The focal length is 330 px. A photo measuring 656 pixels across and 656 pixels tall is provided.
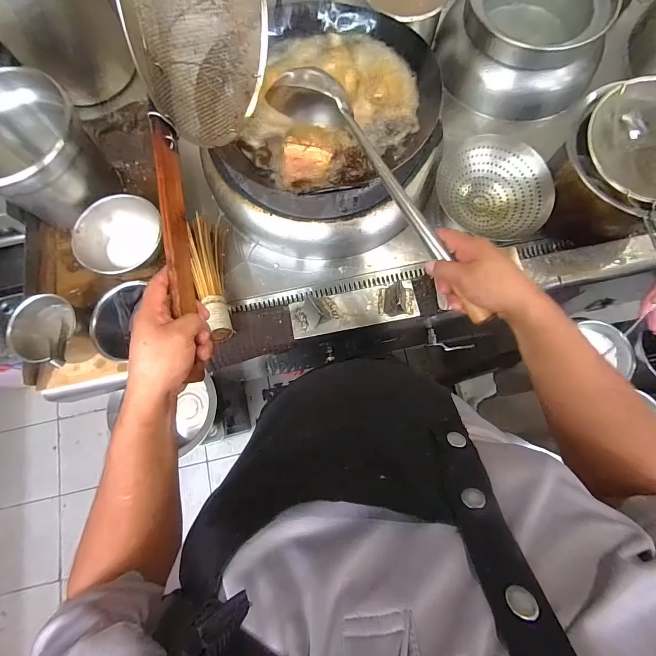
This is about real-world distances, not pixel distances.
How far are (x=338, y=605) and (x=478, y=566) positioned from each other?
0.081 meters

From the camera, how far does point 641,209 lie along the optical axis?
562mm

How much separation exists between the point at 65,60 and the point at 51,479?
4.911ft

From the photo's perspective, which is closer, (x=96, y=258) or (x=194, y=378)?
(x=194, y=378)

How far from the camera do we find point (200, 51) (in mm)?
496

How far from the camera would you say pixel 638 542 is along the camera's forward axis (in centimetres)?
19.7

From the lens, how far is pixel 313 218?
2.204 feet

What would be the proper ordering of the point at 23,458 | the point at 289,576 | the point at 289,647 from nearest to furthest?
the point at 289,647
the point at 289,576
the point at 23,458

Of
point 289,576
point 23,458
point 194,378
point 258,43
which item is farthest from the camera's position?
point 23,458

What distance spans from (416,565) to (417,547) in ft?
0.034

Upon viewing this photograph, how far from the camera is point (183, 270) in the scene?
39.8cm

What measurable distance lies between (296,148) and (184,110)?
192 mm

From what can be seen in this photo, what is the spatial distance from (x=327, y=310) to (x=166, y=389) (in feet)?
1.221

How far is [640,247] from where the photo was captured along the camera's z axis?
0.663 metres

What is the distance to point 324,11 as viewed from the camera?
661 millimetres

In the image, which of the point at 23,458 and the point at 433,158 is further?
the point at 23,458

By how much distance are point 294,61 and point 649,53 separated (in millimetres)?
857

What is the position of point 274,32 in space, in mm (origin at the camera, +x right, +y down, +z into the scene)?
(-109, -605, 674)

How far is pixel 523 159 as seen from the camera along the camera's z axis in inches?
27.41

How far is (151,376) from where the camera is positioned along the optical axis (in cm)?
32.6

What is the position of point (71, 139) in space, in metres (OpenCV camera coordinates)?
(-0.453, -0.334, 0.582)

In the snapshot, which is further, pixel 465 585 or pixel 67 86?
pixel 67 86

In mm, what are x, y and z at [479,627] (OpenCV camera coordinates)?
(74, 147, 161)
